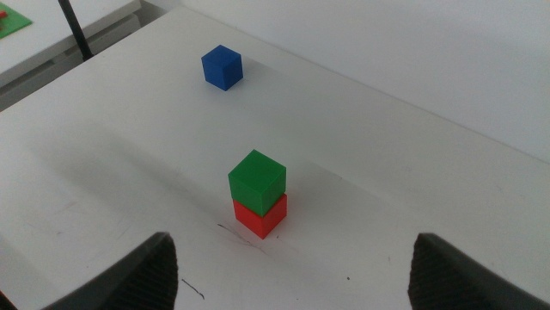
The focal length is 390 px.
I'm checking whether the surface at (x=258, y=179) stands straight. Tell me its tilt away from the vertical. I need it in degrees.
87
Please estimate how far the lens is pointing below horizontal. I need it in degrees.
50
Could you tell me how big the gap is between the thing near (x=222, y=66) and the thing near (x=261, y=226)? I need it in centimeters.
25.9
